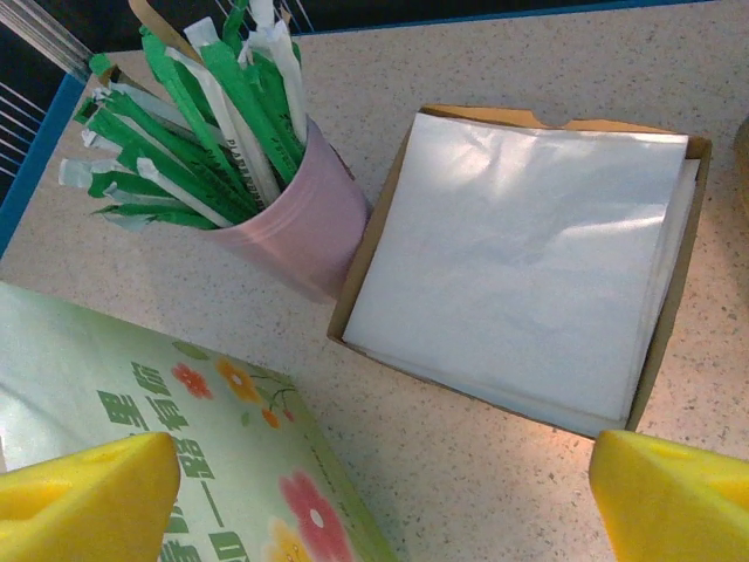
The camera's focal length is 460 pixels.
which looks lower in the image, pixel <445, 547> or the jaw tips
Pixel <445, 547> is lower in the image.
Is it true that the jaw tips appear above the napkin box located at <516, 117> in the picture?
No.
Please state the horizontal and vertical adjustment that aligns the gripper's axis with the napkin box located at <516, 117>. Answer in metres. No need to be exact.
Move the gripper 0.11 metres right and 0.03 metres up.
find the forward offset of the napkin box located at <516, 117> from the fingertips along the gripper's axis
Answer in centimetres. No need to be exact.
The napkin box located at <516, 117>: 31 centimetres.
